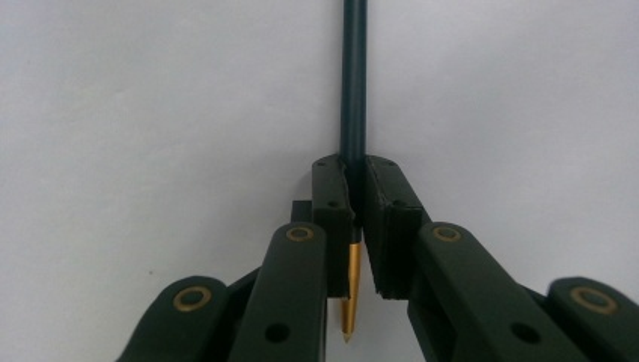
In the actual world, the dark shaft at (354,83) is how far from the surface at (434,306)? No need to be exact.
6 centimeters.
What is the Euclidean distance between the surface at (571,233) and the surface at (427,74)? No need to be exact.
8 centimeters.
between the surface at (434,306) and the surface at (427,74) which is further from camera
The surface at (427,74).
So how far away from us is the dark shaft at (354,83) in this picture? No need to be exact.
9 centimeters.
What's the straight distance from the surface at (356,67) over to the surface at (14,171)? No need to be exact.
11 centimeters.
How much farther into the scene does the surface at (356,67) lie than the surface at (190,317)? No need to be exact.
4 centimeters.
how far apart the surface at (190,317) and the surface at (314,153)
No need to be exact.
7 centimeters.
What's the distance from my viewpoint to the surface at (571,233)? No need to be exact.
12 centimeters.
